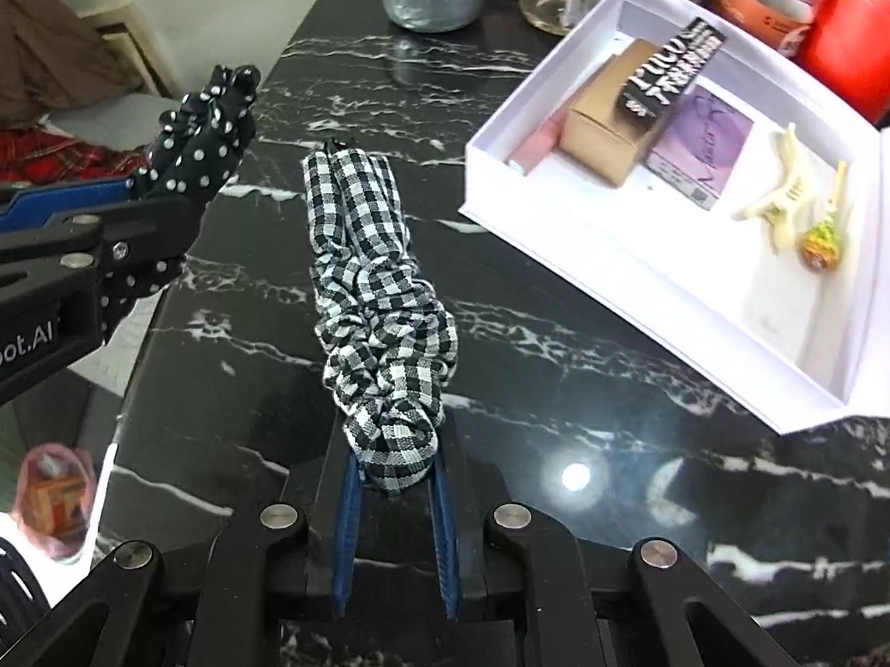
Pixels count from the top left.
I'm curious how wide the black-and-white checked fabric hair clip at (x=385, y=331) is. No need to be exact.
3 cm
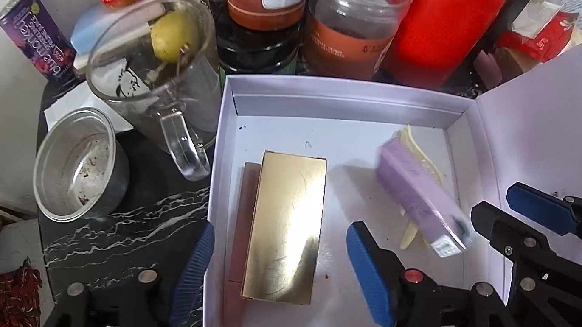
I'm curious how wide the gold box at (x=289, y=203) is.
[A] 8 cm
[B] 4 cm
B
